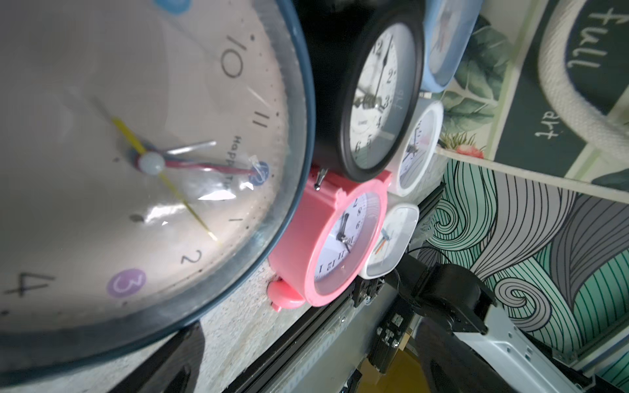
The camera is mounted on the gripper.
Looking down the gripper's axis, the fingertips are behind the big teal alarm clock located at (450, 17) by 14.7 centimetres.
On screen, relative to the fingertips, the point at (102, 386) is lower.
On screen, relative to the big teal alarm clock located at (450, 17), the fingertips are lower.
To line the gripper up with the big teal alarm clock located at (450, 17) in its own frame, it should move 10.8 centimetres to the right and 12.9 centimetres up.
